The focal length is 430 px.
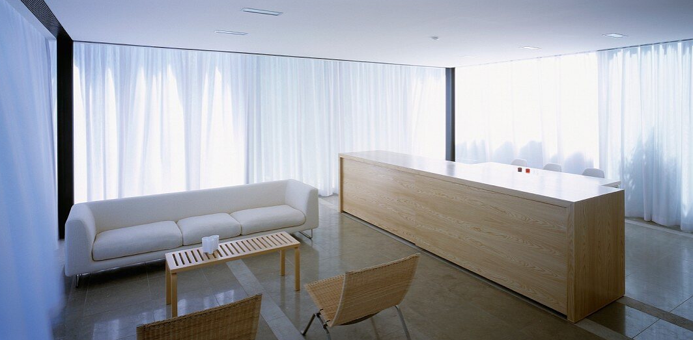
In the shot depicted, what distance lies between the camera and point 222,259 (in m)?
3.56

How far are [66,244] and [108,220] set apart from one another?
70 cm

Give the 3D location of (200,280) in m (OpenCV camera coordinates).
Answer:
(-1.40, 1.06, 4.10)

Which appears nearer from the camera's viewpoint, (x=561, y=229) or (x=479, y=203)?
(x=561, y=229)

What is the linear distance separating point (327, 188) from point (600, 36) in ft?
15.9

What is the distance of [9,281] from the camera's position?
2.62 m

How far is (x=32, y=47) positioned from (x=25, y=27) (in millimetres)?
241

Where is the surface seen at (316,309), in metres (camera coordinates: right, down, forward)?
(-0.25, 1.14, 3.48)

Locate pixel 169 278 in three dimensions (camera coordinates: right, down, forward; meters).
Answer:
(-1.50, 0.92, 3.63)

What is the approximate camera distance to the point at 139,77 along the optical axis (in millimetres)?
6059

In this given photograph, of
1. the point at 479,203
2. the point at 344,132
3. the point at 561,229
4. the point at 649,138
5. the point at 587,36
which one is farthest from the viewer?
the point at 344,132

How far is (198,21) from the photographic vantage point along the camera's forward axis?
4.15 meters

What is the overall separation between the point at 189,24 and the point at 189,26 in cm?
15

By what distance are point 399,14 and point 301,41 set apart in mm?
1905

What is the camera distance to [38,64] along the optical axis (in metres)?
4.26

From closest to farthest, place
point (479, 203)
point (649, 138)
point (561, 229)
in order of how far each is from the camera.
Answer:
point (561, 229) < point (479, 203) < point (649, 138)

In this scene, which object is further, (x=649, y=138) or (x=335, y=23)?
(x=649, y=138)

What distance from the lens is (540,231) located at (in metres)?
3.39

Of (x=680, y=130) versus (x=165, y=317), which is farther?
(x=680, y=130)

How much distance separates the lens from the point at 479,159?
8.74 metres

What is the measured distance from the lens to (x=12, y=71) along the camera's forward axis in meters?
3.22

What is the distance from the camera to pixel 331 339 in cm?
290

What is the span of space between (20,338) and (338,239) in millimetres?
3278
